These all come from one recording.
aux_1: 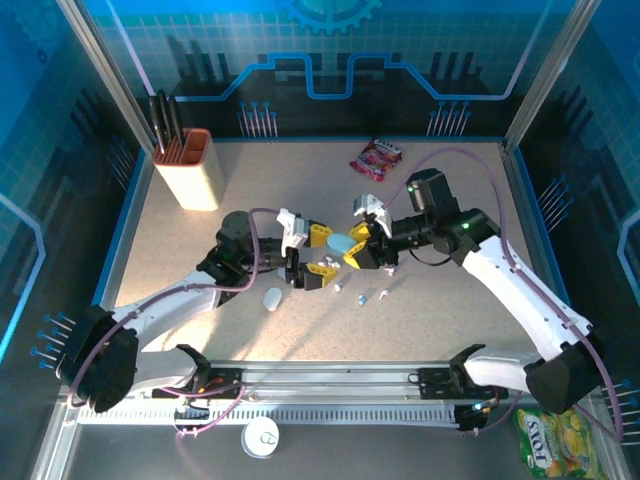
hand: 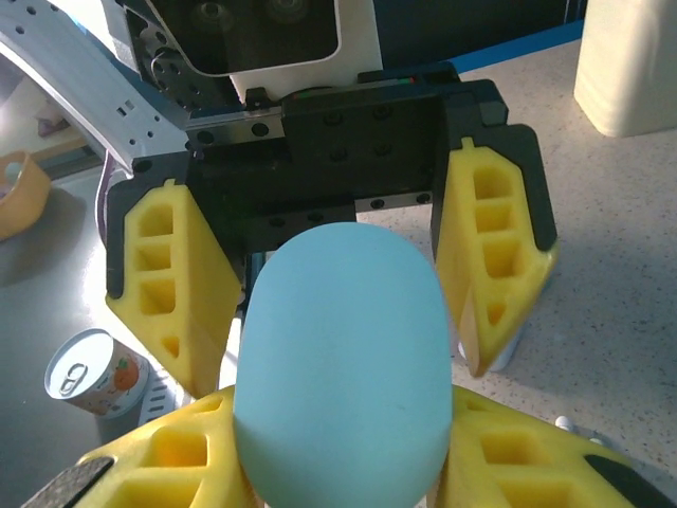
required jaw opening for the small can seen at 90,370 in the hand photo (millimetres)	96
